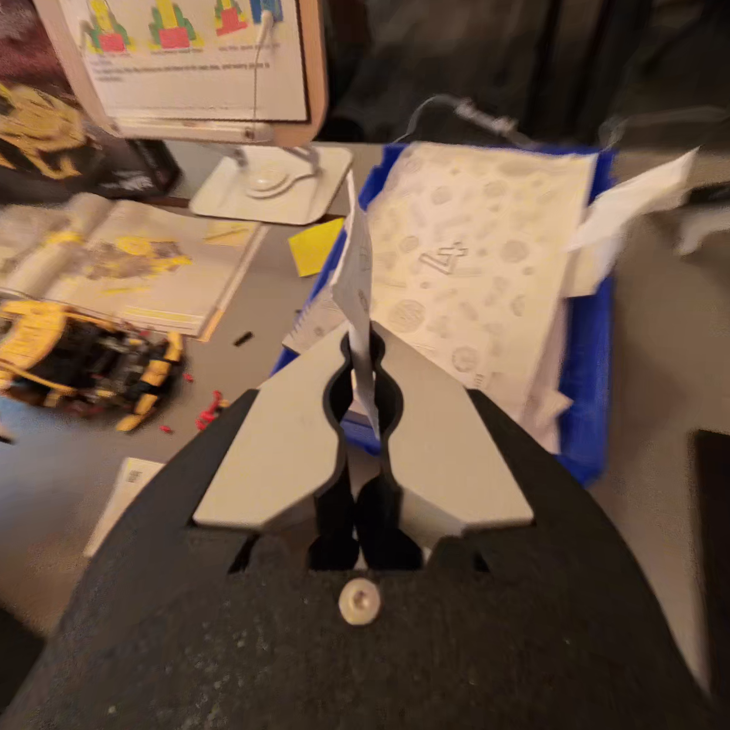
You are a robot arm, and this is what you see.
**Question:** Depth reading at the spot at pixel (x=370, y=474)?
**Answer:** 31cm

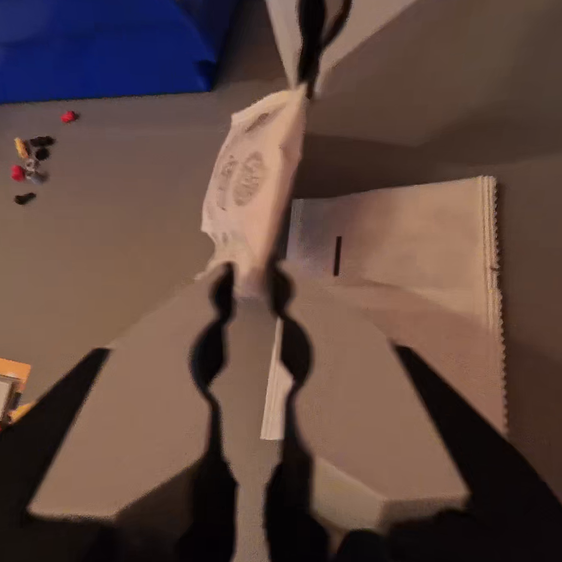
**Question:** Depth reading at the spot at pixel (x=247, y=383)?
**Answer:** 19cm

